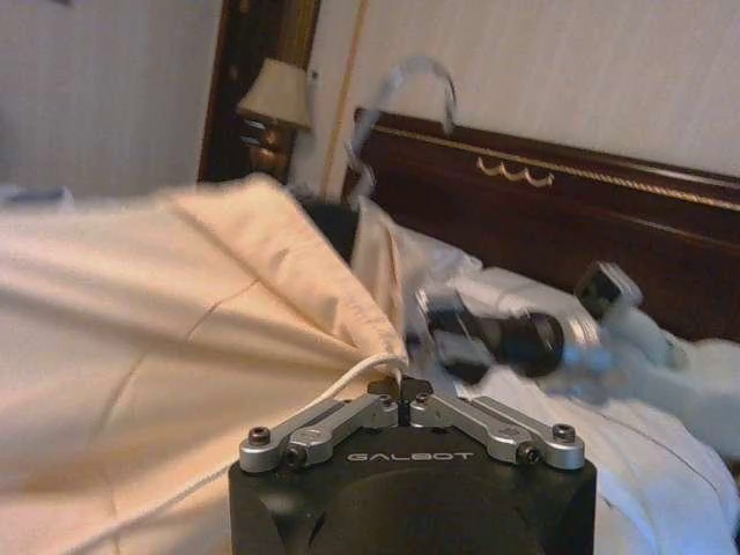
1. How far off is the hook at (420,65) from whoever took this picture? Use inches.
87.5 inches
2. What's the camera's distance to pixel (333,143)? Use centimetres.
264.8 centimetres
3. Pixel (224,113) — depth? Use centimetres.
356.2 centimetres
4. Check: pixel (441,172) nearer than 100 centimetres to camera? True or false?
false
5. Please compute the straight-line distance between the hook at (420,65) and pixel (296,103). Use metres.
0.728 metres
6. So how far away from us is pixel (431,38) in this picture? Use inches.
85.4 inches
